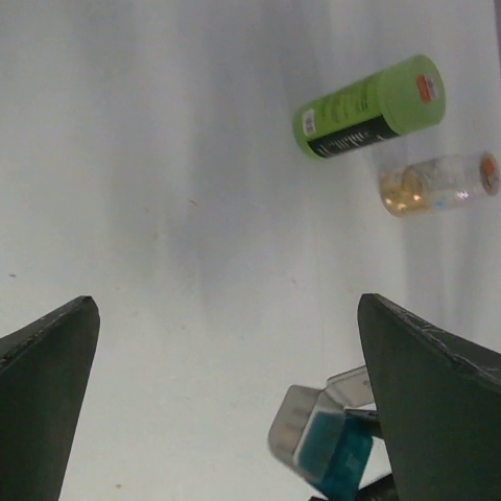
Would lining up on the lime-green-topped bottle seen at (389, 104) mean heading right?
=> yep
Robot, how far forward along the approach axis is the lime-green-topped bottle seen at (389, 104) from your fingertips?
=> around 19.2 cm
